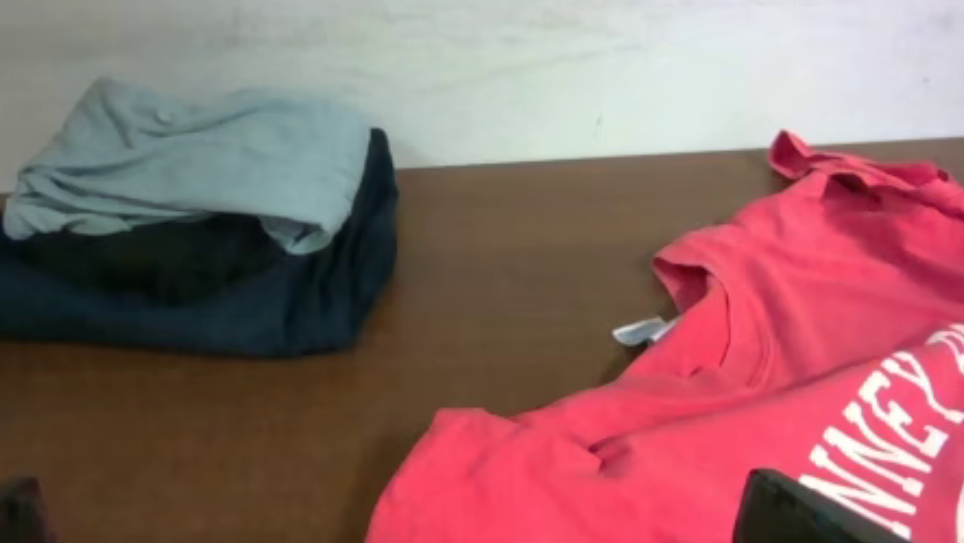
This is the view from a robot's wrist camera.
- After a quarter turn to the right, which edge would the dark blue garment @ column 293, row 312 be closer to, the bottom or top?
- Top.
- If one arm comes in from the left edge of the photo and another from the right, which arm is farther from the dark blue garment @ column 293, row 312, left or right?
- Right.
